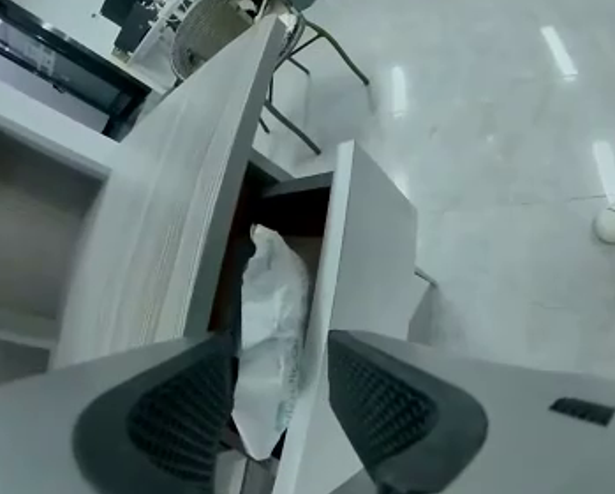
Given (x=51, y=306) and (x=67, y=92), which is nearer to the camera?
(x=51, y=306)

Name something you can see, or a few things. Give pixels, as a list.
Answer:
- open desk drawer [358,263]

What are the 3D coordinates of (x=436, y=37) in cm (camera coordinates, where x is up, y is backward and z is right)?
(87.5, -87.4, 57.8)

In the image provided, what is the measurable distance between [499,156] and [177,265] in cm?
89.7

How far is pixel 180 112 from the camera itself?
0.615ft

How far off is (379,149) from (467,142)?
1.042 feet

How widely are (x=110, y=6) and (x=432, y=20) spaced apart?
301.9cm

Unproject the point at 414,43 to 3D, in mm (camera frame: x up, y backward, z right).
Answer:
(888, -935, 501)

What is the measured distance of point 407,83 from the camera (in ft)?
3.02

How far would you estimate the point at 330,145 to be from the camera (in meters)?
1.09

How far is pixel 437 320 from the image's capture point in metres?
0.70

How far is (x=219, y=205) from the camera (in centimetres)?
11.1

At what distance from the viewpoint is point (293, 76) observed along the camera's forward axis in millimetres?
1385

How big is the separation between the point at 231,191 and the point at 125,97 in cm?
382.2

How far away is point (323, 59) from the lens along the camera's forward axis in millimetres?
1268

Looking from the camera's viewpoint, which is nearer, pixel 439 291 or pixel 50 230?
pixel 50 230

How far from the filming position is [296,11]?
767mm

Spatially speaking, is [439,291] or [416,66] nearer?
[439,291]
